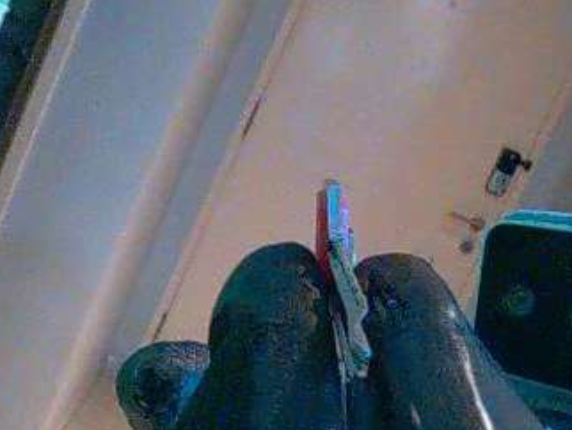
Question: Camera-to-point [285, 327] range? Tell me briefly.
Answer: 0.073 meters or so.

Question: Is it more than 0.1 meters from the camera to point [242, 322]? True or false?
Answer: false

Question: please estimate depth for point [512, 290]
Answer in a sentence.
Answer: It's 0.183 meters away.

Question: Range to point [217, 322]? Answer in a sentence.
Answer: It's 0.079 meters away.

Question: Is the camera more than 0.32 meters away from point [532, 269]? True or false?
Answer: false

Question: Depth estimate for point [521, 222], please. Tell me briefly.
Answer: Somewhere near 0.185 meters.

Question: Find the distance between point [246, 281] and point [242, 322]. Answer in a sentence.
Answer: It comes to 0.008 meters.

Question: Please give distance of point [521, 222] from point [285, 327]. Tell me briefly.
Answer: About 0.127 meters, straight-line.

